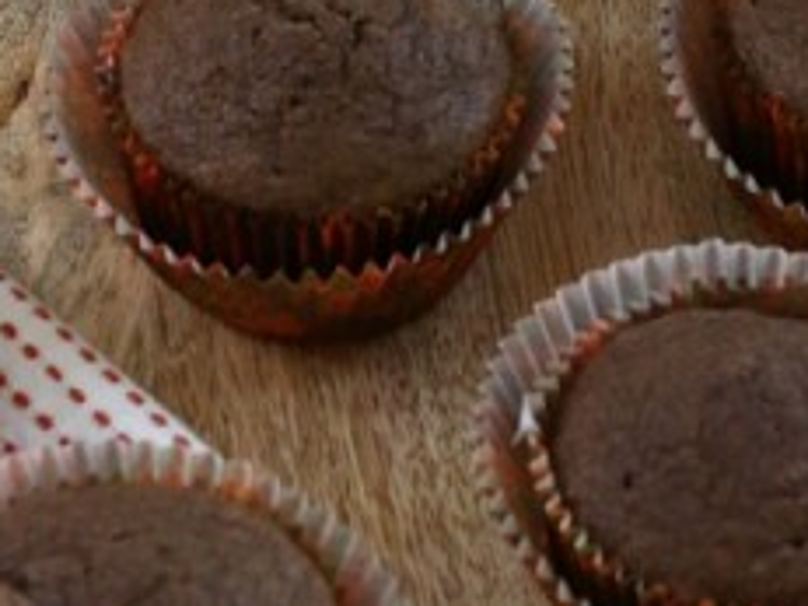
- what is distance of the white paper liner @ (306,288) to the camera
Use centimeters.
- It's about 68.1 cm away.
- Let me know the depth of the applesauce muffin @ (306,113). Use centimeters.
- Estimated at 68.3 cm.
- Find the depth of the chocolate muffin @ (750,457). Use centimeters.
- The camera is 63.6 cm from the chocolate muffin @ (750,457).
